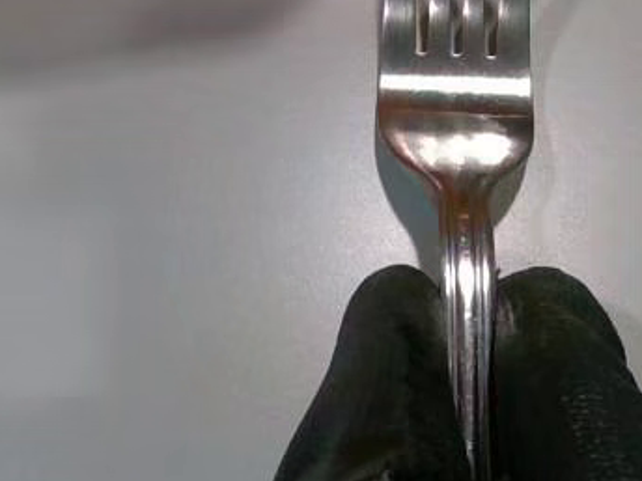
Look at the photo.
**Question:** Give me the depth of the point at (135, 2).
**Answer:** Roughly 13.2 centimetres

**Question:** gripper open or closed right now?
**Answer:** Closed on the fork's handle.

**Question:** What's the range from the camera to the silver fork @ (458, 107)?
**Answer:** Roughly 10.6 centimetres

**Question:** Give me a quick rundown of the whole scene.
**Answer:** Two dark gripper fingers come in from the bottom edge and hold a shiny silver fork by its handle. The fork points toward the top of the image, with its tine tips cut off by the frame. The background is a plain light grey surface with soft shadows and reflections.

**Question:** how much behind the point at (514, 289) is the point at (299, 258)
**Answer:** Roughly 2.6 centimetres

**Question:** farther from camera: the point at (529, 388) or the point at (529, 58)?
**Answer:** The point at (529, 58)

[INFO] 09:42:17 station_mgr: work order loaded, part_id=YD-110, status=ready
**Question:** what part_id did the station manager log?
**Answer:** The logged part_id is YD-110.

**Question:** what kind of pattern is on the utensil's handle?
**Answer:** It has raised ridges running lengthwise along the handle.

